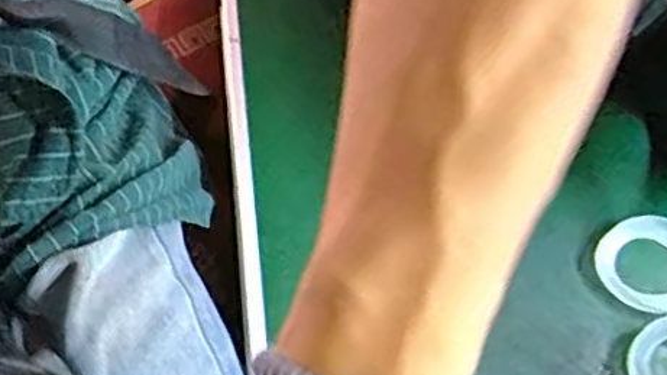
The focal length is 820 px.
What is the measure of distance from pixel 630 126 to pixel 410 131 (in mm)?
396

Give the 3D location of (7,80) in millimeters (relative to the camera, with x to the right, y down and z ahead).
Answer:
(-153, -51, 364)

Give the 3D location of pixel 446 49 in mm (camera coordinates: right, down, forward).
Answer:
(27, -35, 219)

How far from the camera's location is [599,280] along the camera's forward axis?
0.517 metres

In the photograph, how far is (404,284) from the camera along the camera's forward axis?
8.75 inches

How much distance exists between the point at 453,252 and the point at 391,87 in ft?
0.154

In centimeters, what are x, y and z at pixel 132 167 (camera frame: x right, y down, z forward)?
(-10.7, -1.1, 42.6)

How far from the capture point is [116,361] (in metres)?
0.349

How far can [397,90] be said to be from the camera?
0.229 meters

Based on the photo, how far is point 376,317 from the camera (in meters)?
0.223

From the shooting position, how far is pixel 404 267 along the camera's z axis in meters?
0.222

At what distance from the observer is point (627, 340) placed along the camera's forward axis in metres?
0.505

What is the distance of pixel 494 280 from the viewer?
231mm

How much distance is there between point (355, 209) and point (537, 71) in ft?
0.187

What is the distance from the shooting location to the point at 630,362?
0.501 m

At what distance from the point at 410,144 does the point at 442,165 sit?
0.011m
